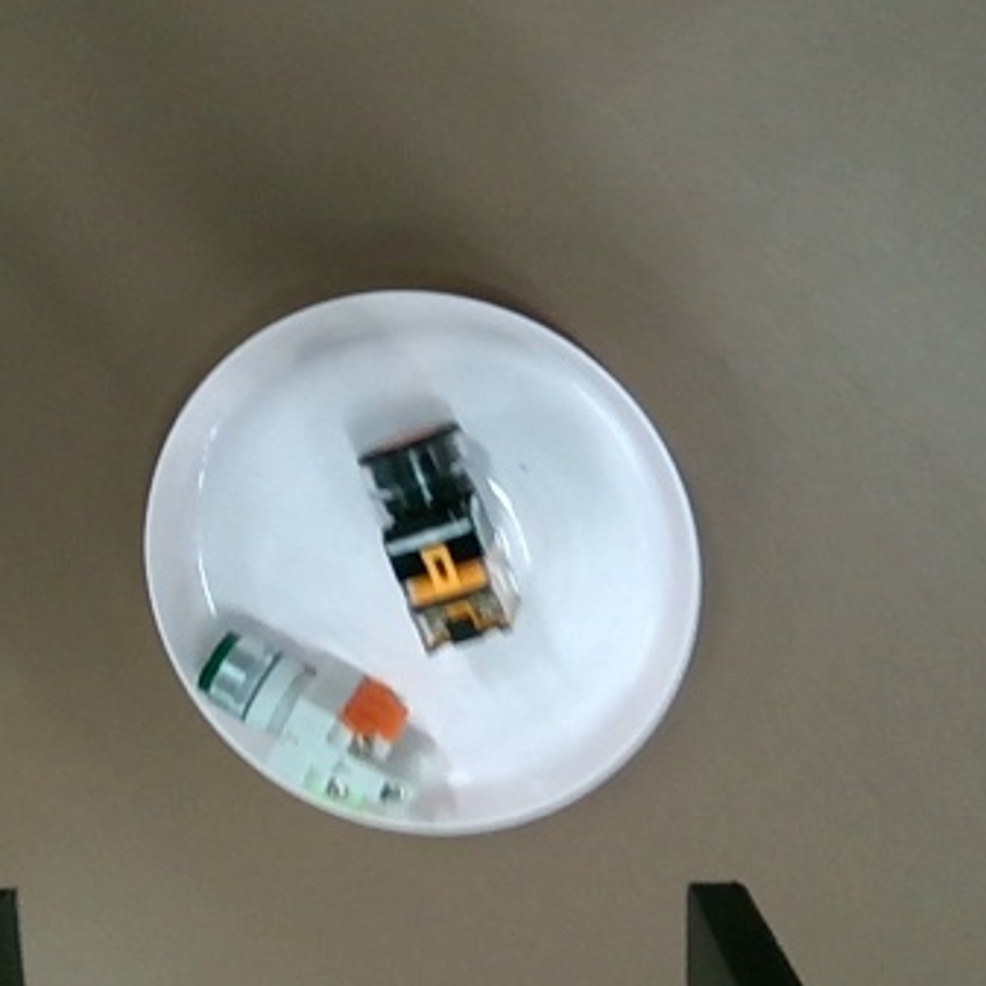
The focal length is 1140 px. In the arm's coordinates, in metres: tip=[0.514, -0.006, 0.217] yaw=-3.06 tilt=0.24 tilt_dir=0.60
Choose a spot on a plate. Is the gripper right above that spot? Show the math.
Plate: at (533, 709)
Going straight down, the gripper lands at: (526, 522)
Offset right in the image ≈ 0.003 m
Offset up in the image ≈ -0.066 m
Image right, in the arm's axes = (cos(yaw), sin(yaw)) = (cos(-3.06), sin(-3.06)) = (-0.997, -0.082)
Image up, in the arm's axes = (-sin(yaw), cos(yaw)) = (0.082, -0.997)
Move = offset right × image right + offset up × image up = 0.003 × (-0.997, -0.082) + (-0.066) × (0.082, -0.997) = (-0.008, 0.066) m
New position = tip + move = (0.514, -0.006) + (-0.008, 0.066) = (0.506, 0.060) m
Length of the move = √((-0.008)² + 0.066²) = 0.066 m
Lined up (within 0.02 m)? 0.066 ≥ 0.02, so no
